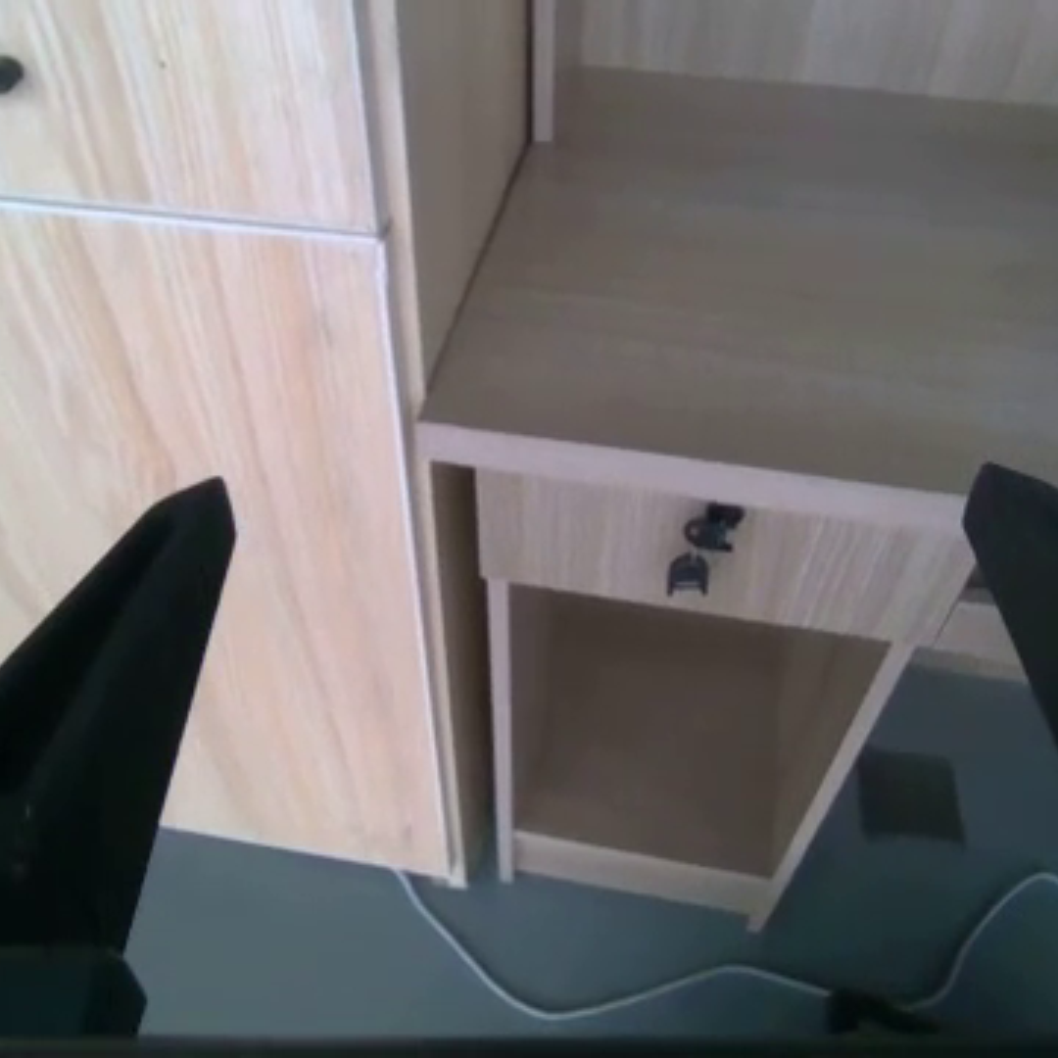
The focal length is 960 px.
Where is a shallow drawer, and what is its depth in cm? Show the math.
Position in the image: (830, 574)
Edges: (479, 520), (955, 593)
Span in the image = √((955 − 479)² + (593 − 520)²) = 482 px
Physical span ≈ 28.4 cm
Distance from the camera = focal length × physical span ÷ span in the image = 960 × 28.4 ÷ 482 = 56.6 cm
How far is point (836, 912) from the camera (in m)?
1.042
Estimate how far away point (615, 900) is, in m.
1.046
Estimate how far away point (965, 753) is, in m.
1.140
